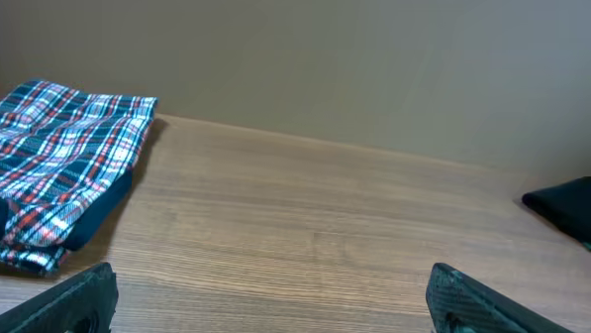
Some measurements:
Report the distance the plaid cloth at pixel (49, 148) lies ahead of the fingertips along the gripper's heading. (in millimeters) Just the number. 297
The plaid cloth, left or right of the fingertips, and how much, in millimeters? 283 to the left
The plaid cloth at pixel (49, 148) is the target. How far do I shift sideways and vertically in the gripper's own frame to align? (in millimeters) 283 to the left, 85 down
